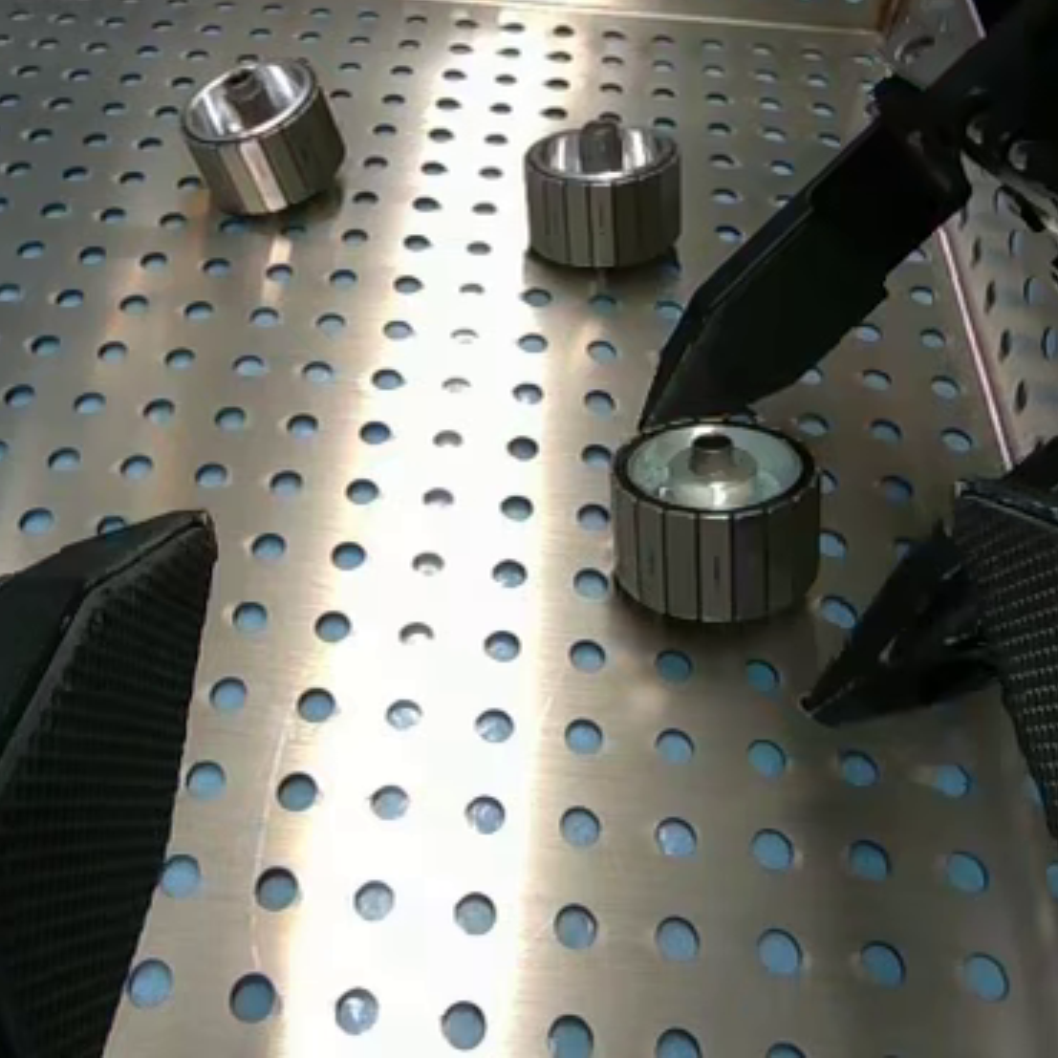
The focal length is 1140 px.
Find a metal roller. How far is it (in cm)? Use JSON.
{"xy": [718, 500], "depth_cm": 19.8}
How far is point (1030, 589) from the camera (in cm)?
9.4
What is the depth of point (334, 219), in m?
0.288
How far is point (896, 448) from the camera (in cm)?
24.2
